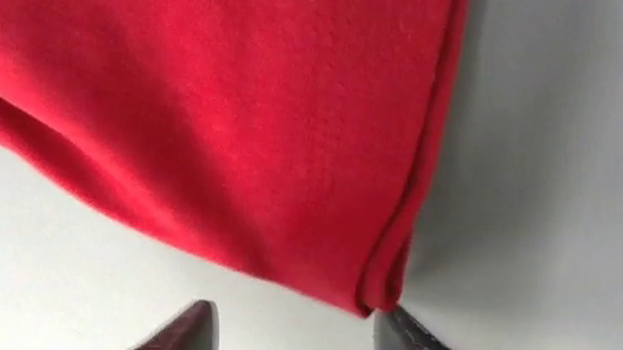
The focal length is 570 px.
Projected onto the approach axis, the distance from the fingertips to the shirt at (209, 67) comes to 2.4 cm.
In the photo, the shirt at (209, 67) is found to the left of the gripper.
